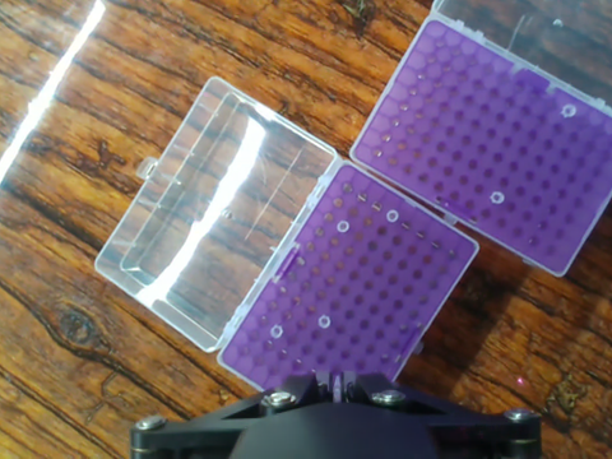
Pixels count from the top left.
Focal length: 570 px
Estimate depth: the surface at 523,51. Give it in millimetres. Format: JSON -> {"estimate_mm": 319}
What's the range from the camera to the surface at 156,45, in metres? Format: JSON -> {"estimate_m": 0.344}
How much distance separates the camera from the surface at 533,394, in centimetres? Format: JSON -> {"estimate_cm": 32.1}
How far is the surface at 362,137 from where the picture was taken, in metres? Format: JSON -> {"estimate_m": 0.288}
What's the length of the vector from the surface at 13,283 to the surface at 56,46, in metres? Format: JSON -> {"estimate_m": 0.142}
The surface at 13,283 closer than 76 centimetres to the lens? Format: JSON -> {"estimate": true}
